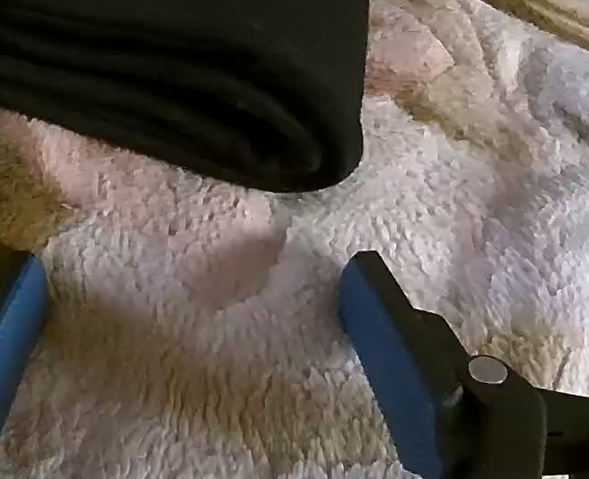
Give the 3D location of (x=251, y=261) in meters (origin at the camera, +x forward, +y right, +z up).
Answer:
(0.126, -0.010, -0.005)

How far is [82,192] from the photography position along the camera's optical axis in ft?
0.413

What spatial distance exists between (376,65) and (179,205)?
8.0cm

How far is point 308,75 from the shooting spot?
0.361 feet

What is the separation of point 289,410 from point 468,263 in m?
0.057

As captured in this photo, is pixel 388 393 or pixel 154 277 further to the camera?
pixel 154 277

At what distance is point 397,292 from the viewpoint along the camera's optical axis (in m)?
0.103

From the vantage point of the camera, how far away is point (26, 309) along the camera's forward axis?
96 mm

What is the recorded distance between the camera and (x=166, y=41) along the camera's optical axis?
0.110 meters

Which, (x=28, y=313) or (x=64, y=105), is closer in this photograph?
(x=28, y=313)

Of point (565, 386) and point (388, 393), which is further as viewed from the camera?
point (565, 386)

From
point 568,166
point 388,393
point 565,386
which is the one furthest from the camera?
point 568,166

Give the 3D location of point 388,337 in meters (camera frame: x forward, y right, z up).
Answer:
(0.095, 0.017, -0.017)

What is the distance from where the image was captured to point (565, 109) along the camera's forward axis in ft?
0.537

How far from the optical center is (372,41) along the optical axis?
0.172 metres

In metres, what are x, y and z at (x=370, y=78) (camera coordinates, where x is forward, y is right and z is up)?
(0.163, 0.025, 0.049)

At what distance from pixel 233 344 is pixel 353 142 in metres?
0.051

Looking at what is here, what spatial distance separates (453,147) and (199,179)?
0.073 metres

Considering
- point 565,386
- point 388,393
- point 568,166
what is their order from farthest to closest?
point 568,166
point 565,386
point 388,393

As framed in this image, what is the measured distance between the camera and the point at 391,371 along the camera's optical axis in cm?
9.2

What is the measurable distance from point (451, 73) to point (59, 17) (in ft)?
0.402

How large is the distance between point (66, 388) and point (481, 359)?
3.05 inches

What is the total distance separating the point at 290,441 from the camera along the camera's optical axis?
4.07 inches
